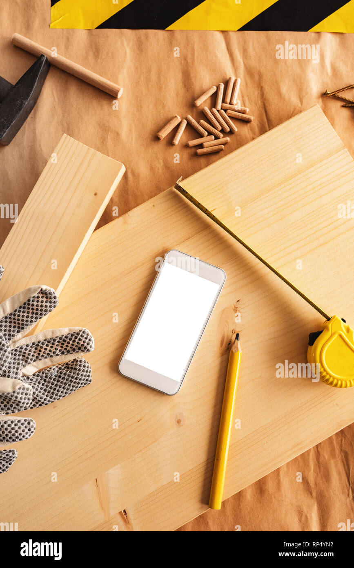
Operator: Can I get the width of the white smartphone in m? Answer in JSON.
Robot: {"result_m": 0.065}
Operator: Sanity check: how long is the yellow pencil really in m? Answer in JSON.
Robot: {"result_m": 0.171}
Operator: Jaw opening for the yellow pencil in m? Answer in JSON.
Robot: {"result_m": 0.010}
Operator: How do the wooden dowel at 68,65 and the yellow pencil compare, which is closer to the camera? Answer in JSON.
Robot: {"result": "yellow pencil"}
